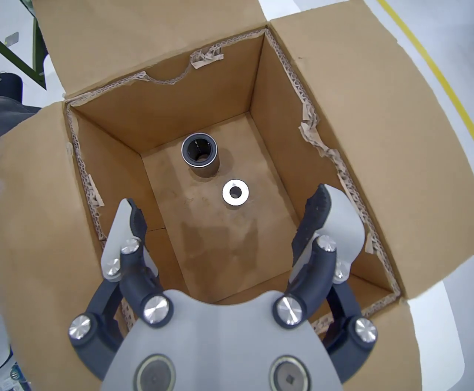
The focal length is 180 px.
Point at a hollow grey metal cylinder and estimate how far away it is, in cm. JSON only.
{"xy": [200, 152], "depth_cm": 29.3}
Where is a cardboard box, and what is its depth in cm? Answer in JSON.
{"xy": [389, 147], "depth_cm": 15.2}
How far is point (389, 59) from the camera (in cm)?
16.3
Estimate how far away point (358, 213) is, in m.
0.154
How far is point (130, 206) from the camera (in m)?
0.099
